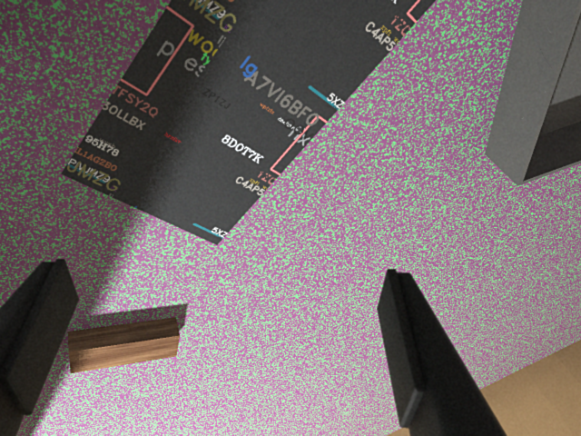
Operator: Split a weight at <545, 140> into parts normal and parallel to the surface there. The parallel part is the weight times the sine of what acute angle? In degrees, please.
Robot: 90
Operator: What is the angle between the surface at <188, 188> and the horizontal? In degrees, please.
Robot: 9
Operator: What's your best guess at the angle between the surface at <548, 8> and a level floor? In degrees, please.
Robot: 90
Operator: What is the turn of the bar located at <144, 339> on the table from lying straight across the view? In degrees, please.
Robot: 15
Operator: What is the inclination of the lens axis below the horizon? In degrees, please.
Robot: 41
